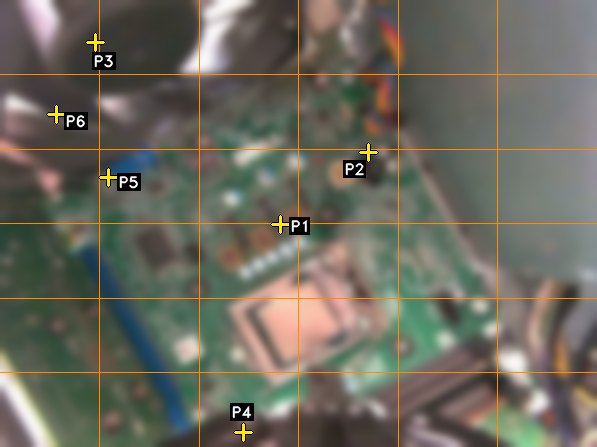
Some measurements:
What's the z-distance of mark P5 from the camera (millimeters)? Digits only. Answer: 188
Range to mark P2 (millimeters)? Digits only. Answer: 186
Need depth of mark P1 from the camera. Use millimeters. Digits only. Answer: 186
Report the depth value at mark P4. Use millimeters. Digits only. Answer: 92
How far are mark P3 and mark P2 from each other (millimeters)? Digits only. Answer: 133
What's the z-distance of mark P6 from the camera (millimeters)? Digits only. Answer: 113
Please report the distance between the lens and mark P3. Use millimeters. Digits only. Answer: 78
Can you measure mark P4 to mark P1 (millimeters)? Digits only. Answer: 108
